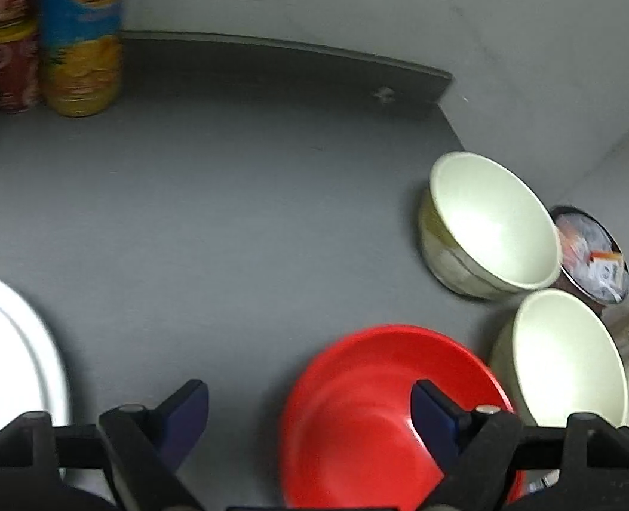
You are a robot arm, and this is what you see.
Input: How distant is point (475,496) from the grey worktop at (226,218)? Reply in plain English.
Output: Approximately 34.2 cm.
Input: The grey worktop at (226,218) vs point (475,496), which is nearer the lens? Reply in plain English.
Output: I'd say point (475,496).
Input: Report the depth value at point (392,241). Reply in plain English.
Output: Looks like 43.1 cm.
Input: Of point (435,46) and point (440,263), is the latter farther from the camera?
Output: no
